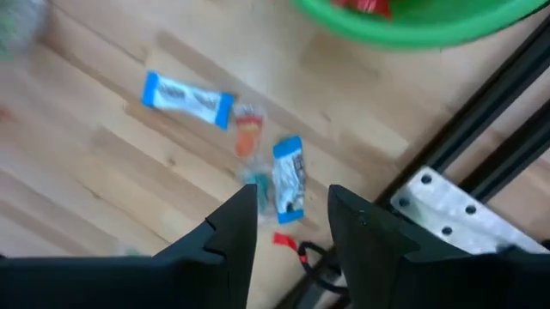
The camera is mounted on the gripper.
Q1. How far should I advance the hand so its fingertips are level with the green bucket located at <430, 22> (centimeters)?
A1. around 4.5 cm

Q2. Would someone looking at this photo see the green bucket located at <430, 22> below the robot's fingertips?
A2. no

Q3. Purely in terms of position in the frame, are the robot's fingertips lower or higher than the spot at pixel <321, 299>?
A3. higher

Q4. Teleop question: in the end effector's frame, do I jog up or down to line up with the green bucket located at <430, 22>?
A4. up

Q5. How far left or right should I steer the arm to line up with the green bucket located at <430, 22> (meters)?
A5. 0.062 m to the right

